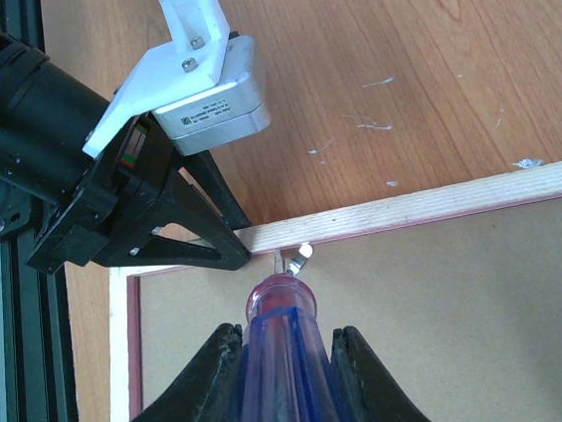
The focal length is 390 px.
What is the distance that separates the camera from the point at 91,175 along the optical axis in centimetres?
15.2

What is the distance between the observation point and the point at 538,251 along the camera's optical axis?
0.192 m

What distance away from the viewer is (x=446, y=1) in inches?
9.39

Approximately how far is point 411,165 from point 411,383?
0.119 m

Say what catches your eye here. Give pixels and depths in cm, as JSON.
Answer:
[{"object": "screwdriver", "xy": [281, 310], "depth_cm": 9.9}]

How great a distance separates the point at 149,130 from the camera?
18.3 centimetres

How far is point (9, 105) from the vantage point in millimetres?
153

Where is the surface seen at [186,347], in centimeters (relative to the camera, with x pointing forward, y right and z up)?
(24.4, -5.9, -8.6)

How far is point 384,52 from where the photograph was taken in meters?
0.246

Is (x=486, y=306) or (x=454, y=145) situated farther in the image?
(x=454, y=145)

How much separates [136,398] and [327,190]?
177 mm

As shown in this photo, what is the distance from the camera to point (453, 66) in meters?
0.229

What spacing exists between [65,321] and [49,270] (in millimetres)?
143

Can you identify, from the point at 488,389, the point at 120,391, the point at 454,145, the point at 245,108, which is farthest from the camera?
the point at 120,391

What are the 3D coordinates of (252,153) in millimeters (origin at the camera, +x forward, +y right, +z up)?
(265, -20, 39)

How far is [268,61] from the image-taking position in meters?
0.276

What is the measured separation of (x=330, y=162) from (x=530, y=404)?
161 millimetres

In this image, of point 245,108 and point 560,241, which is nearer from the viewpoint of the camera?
point 245,108
